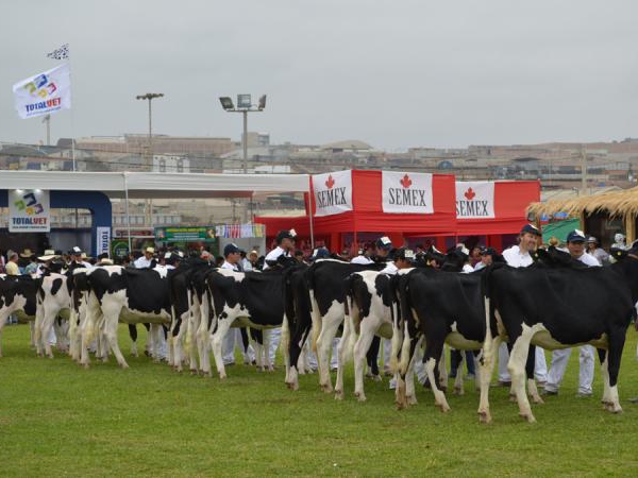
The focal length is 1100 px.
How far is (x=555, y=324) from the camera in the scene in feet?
39.0

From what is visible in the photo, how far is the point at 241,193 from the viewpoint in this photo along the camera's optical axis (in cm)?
3819

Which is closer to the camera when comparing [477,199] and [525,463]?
[525,463]

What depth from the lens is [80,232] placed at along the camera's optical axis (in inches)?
1472

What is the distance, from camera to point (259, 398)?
14253 millimetres

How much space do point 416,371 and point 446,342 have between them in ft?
6.85

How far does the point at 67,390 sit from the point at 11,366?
13.3ft

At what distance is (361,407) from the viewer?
43.5ft

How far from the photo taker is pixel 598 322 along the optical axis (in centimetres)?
1207

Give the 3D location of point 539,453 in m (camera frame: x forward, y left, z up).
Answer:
(9.92, -2.00, -1.94)

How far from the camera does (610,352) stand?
12.2m

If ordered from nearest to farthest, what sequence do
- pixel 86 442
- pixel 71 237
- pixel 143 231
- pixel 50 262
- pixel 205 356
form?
pixel 86 442 < pixel 205 356 < pixel 50 262 < pixel 71 237 < pixel 143 231

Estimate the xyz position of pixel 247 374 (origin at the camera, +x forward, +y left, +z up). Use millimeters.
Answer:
(17531, 1146, -2166)

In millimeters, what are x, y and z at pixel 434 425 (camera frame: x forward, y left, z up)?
(11774, -1240, -2006)

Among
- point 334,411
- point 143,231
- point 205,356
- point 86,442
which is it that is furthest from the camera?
point 143,231

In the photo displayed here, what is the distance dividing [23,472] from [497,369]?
893cm

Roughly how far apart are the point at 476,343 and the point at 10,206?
78.4ft

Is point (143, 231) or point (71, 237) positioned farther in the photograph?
point (143, 231)

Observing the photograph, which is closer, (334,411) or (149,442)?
(149,442)

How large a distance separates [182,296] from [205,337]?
1352 mm

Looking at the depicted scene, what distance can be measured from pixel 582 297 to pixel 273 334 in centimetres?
844

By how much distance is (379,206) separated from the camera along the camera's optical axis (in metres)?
35.9

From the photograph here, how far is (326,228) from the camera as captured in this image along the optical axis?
1454 inches
